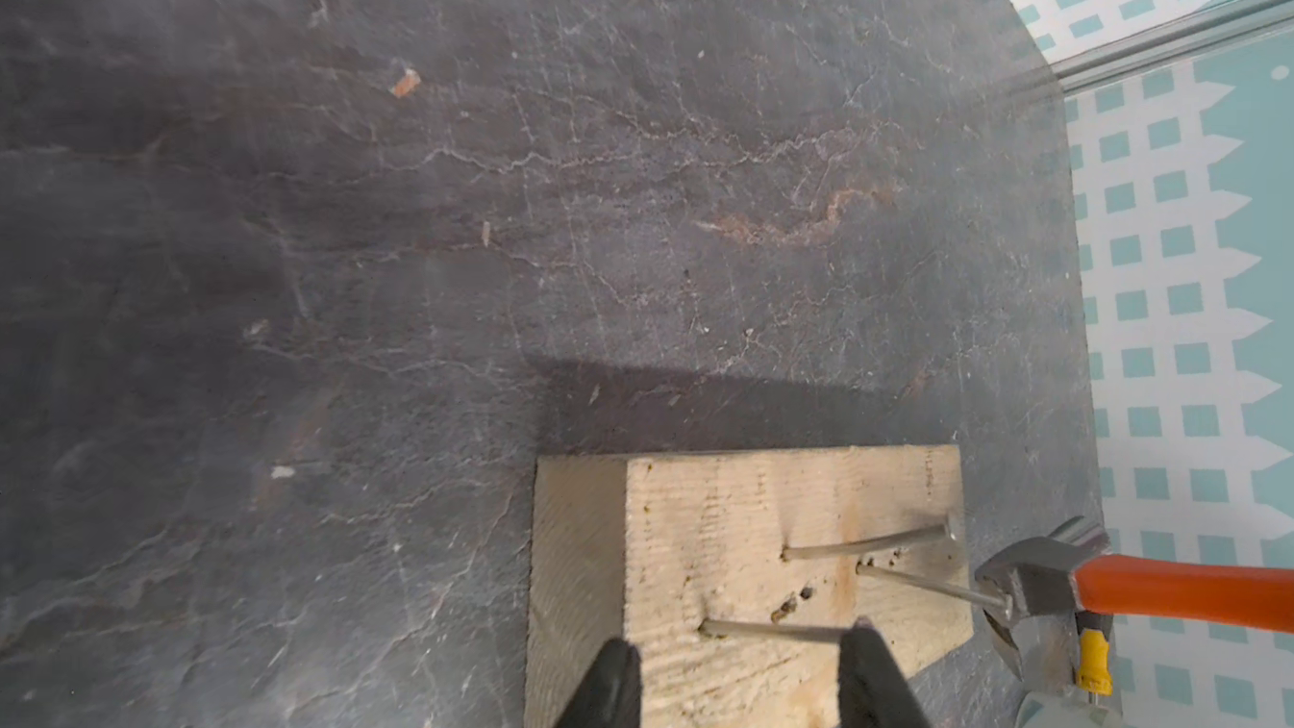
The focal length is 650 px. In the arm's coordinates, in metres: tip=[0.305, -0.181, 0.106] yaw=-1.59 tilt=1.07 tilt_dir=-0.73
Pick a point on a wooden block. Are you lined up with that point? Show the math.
Wooden block: pixel (661, 535)
Spot straight below the gripper: (438, 606)
Offset right in the image ≈ 0.035 m
Offset up in the image ≈ 0.015 m
Image right, in the arm's axes = (cos(yaw), sin(yaw)) = (cos(-1.59), sin(-1.59)) = (-0.019, -1.000)
Image up, in the arm's axes = (-sin(yaw), cos(yaw)) = (1.000, -0.019)
Move = offset right · image right + offset up · image up = 0.035 · (-0.019, -1.000) + 0.015 · (1.000, -0.019) = (0.014, -0.035) m
Goal = tip + move = (0.305, -0.181) + (0.014, -0.035) = (0.319, -0.216) m
Length of the move = √(0.014² + (-0.035)²) = 0.038 m
Lined up (within 0.02 m)? 0.038 ≥ 0.02, so no
